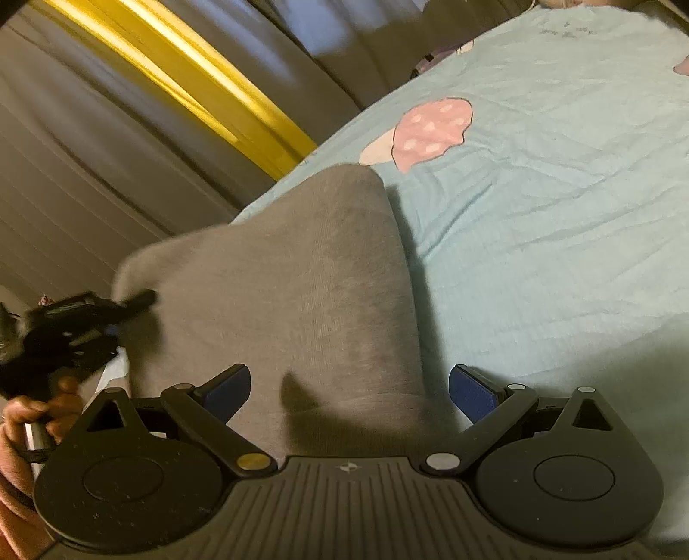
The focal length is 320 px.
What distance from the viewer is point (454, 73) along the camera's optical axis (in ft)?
1.081

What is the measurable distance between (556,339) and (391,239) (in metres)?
0.111

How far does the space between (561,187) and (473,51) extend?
33.5 centimetres

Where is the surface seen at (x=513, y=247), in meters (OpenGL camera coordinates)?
(0.097, 0.027, -0.169)

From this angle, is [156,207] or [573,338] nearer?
[573,338]

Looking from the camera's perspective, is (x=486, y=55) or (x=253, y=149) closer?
(x=486, y=55)

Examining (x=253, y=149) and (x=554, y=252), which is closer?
(x=554, y=252)

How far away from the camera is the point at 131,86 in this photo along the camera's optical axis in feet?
2.546

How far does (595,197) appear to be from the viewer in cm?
14.3

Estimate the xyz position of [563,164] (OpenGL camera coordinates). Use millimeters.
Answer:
(146, 87, -169)

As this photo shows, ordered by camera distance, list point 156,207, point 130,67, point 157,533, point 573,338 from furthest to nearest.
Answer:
point 156,207, point 130,67, point 573,338, point 157,533

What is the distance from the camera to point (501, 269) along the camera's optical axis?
6.63 inches

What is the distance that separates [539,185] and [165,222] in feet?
4.279

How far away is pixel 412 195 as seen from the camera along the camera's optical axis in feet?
0.818

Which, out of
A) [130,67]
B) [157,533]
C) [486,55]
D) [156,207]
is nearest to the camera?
[157,533]

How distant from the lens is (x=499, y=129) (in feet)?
0.732

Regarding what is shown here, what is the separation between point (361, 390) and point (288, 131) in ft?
3.537

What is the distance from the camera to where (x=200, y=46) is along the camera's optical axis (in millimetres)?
735

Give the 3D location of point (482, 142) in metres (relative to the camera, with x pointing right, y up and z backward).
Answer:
(0.111, 0.125, -0.228)

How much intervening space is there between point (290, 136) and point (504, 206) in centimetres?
101.0

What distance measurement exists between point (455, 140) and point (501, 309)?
172mm

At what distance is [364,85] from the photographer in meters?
0.937

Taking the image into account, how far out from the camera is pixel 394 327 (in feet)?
0.470
